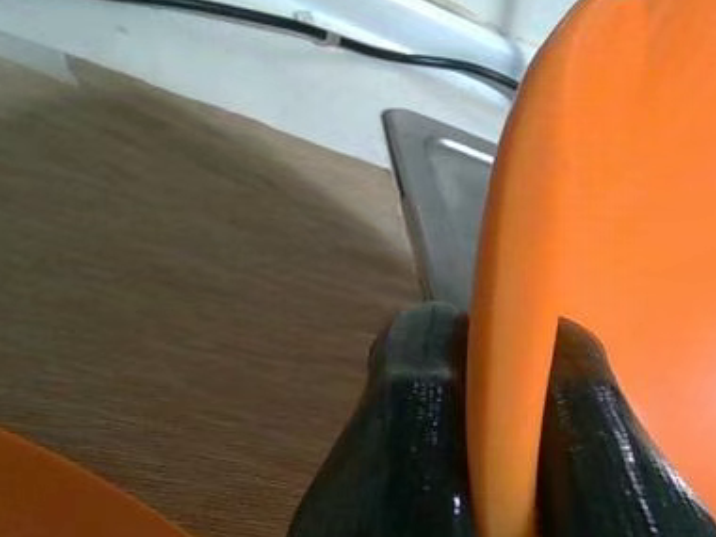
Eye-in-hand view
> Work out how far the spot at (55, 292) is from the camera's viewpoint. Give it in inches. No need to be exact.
Roughly 9 in
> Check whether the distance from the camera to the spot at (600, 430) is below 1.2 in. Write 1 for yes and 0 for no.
0
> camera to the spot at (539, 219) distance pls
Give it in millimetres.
Roughly 70 mm
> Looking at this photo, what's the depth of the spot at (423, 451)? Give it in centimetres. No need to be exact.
Roughly 6 cm
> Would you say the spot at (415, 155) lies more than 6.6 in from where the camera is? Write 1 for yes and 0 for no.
1
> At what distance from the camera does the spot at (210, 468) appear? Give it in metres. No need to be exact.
Roughly 0.20 m
